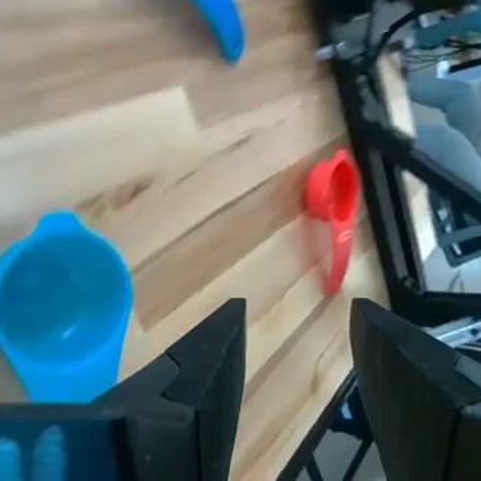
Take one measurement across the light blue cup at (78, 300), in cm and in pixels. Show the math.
True size ≈ 6.7 cm
Endpoints: (4, 356), (124, 266)
Apparent size = √((124 − 4)² + (356 − 266)²) = 150 px
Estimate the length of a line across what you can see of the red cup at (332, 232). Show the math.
True size ≈ 13.3 cm
Endpoints: (332, 159), (332, 294)
Apparent size = 294 − 159 = 135 px
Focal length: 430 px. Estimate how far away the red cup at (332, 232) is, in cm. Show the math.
Distance = focal length × true size / apparent size = 430 × 13.3 / 135 = 42.4 cm
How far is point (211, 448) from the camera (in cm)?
6.6
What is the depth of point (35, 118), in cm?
22.2
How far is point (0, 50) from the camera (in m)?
0.210
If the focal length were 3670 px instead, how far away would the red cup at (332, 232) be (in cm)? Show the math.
Distance = focal length × true size / apparent size = 3670 × 13.3 / 135 = 361.6 cm
